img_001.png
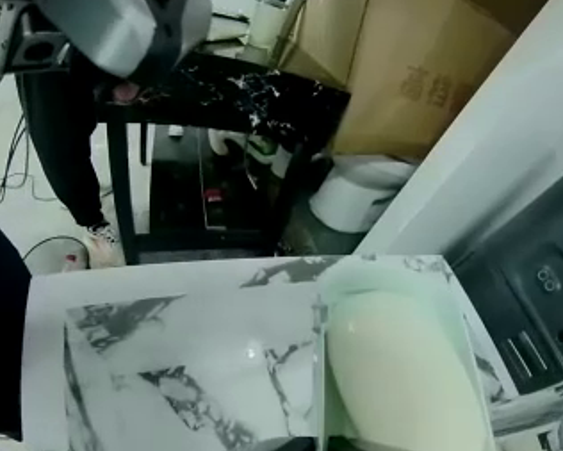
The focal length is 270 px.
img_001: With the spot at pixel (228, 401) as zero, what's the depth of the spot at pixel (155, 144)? The additional distance from the camera to the spot at pixel (155, 144), beyond the spot at pixel (228, 401), is 33.5 inches.
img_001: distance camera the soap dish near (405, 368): The soap dish near (405, 368) lies at roughly 3.8 inches from the camera.
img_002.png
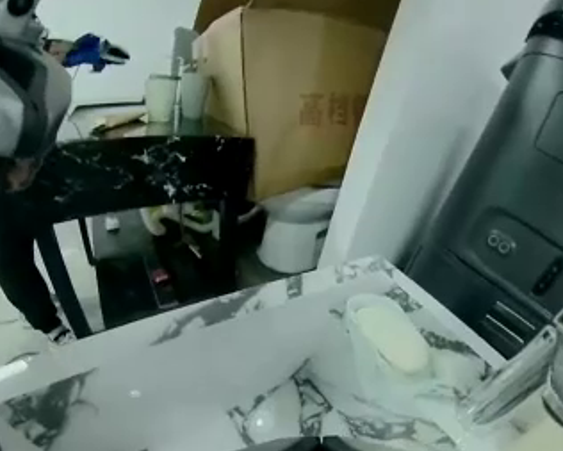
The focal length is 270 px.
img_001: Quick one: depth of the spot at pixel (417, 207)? Judging by eye, the spot at pixel (417, 207) is 25.8 inches from the camera.
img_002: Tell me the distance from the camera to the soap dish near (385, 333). The depth of the soap dish near (385, 333) is 10.4 inches.
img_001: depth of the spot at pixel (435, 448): The range from the camera to the spot at pixel (435, 448) is 2.8 inches.
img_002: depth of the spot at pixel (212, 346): The spot at pixel (212, 346) appears at a camera distance of 8.4 inches.
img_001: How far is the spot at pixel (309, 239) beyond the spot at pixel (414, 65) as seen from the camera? With the spot at pixel (414, 65) set to zero depth, the spot at pixel (309, 239) sits at 18.8 inches.
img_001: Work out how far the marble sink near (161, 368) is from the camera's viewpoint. From where the picture was taken, the marble sink near (161, 368) is about 11.1 inches away.
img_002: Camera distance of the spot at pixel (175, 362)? The spot at pixel (175, 362) is at a depth of 7.7 inches.
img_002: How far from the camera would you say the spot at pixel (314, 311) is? In camera coordinates, the spot at pixel (314, 311) has a depth of 10.7 inches.
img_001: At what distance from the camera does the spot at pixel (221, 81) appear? Relative to the camera, the spot at pixel (221, 81) sits at a depth of 20.6 inches.
